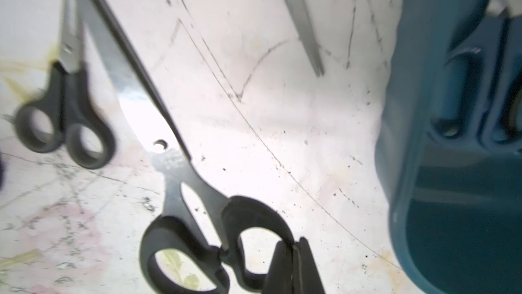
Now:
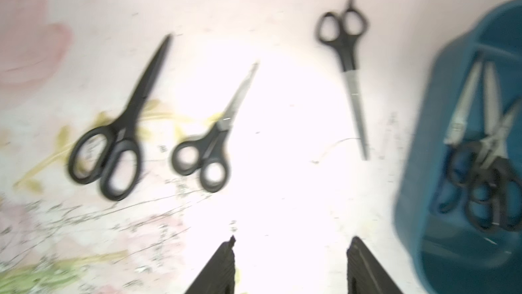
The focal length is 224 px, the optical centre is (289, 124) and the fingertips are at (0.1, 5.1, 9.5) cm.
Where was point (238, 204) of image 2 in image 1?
[144, 175]
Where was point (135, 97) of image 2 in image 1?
out of view
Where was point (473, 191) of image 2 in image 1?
out of view
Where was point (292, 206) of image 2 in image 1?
[220, 166]
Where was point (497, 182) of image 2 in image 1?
out of view
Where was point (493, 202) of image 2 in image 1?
out of view
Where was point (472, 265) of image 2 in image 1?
[512, 207]
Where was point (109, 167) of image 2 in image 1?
out of view
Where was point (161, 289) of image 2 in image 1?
[95, 282]
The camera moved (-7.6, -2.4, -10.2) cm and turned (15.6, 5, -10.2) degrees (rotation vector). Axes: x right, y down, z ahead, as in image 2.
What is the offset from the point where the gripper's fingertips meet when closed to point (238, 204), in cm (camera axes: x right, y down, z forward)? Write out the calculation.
In image 1: (144, 175)
Lens distortion: small
With the camera's turn undone = (144, 175) rotated by (-15.6, -5, 10.2) degrees = (85, 217)
Disparity in x = 85 - 238 = -153 px
Pixels from centre = 85 - 289 = -204 px
Depth = (focal length * move right - pixels from centre * move ahead) / disparity = (224 * (-7.6) - (-204) * (-10.2)) / (-153) = (-1702.4 - 2080.8) / (-153) = -3783.2 / (-153) = 24.7 cm
Right of the camera ≈ -5.6 cm
Down from the camera ≈ 8.2 cm
Offset = (right, down, depth) - fingertips = (-5.6, 8.2, 24.7) - (0.1, 5.1, 9.5) = (-5.7, 3.1, 15.2) cm
Between the fingers? no
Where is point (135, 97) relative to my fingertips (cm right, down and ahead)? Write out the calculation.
In image 1: out of view, so can't triangulate
Depth ≈ 23.4 cm
Right of the camera ≈ -16.1 cm
Down from the camera ≈ -2.6 cm
Offset = (right, down, depth) - fingertips = (-16.1, -2.6, 23.4) - (0.1, 5.1, 9.5) = (-16.2, -7.7, 13.9) cm
Between the fingers? no
